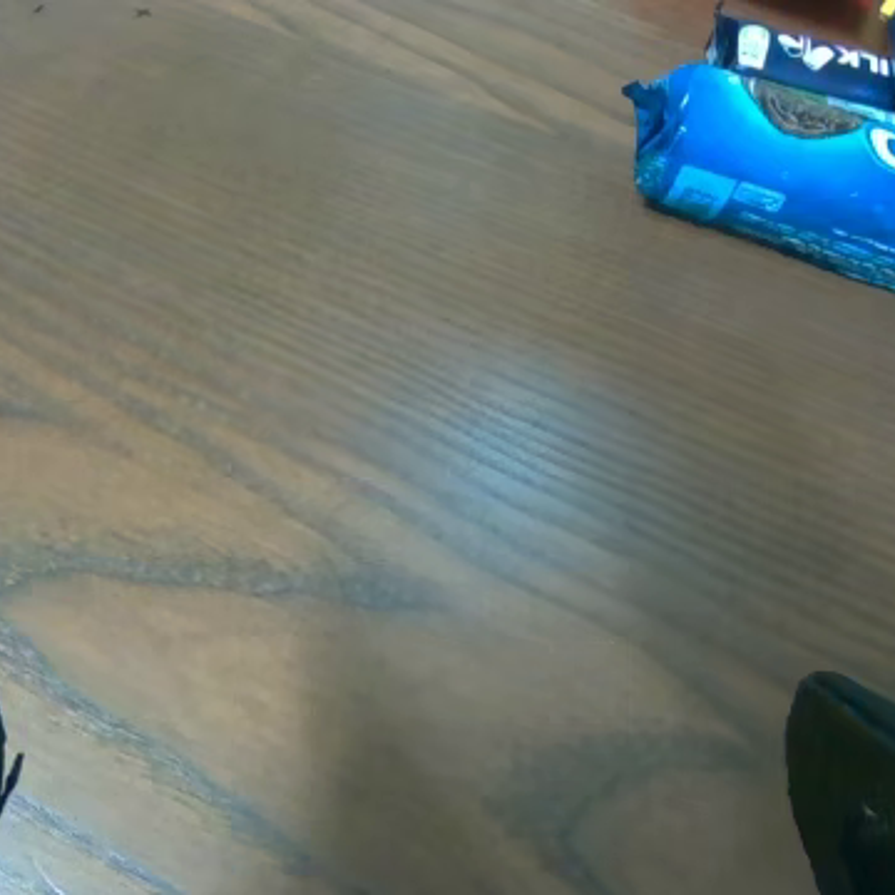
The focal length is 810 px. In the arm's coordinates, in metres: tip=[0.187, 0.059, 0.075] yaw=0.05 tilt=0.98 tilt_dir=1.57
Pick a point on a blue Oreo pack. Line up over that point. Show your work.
Blue Oreo pack: at (888, 185)
Going straight down, the gripper lands at: (349, 828)
Offset right in the picture ≈ 0.152 m
Offset up in the picture ≈ 0.169 m
Picture right, in the arm's axes = (cos(yaw), sin(yaw)) = (cos(0.05), sin(0.05)) = (0.999, 0.050)
Picture up, in the arm's axes = (-sin(yaw), cos(yaw)) = (-0.050, 0.999)
Move = offset right · picture right + offset up · picture up = 0.152 · (0.999, 0.050) + 0.169 · (-0.050, 0.999) = (0.143, 0.176) m
New position = tip + move = (0.187, 0.059) + (0.143, 0.176) = (0.330, 0.235) m
Length of the move = √(0.143² + 0.176²) = 0.227 m
Already lined up (within 0.02 m)? 0.227 ≥ 0.02, so no
